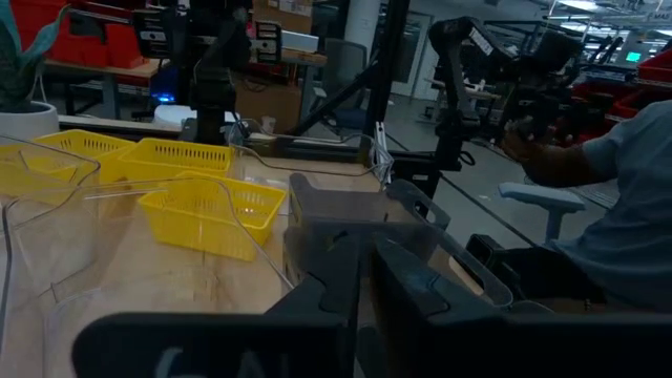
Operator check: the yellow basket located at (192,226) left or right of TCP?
Left.
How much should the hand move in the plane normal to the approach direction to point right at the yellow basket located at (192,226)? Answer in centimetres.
18.9cm to the left; 12.5cm down.
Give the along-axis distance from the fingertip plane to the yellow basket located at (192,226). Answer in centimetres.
27.7cm.
